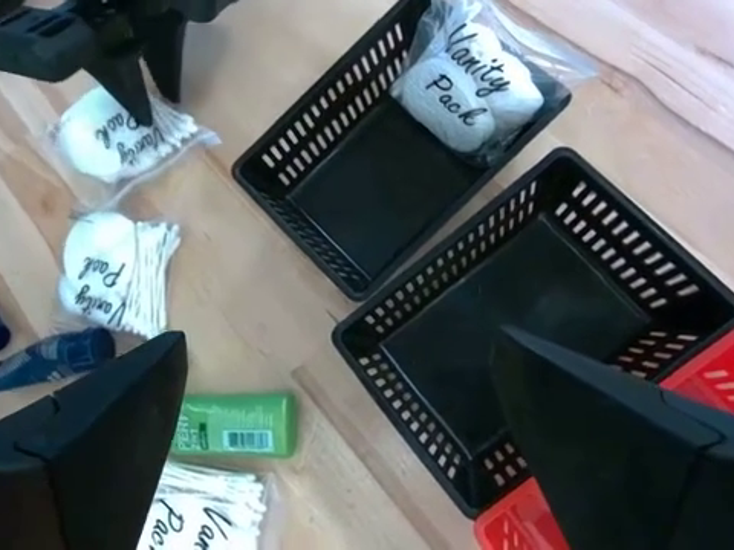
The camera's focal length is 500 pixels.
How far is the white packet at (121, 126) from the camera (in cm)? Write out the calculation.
Actual span ≈ 7.0 cm
Edges: (98, 88), (152, 176)
Span in pixels = √((152 - 98)² + (176 - 88)²) = 103 px
Depth = focal length · actual span / span in pixels = 500 · 7.0 / 103 = 34.0 cm
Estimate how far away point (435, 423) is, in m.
0.282
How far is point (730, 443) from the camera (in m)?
0.061
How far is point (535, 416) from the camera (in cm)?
9.4
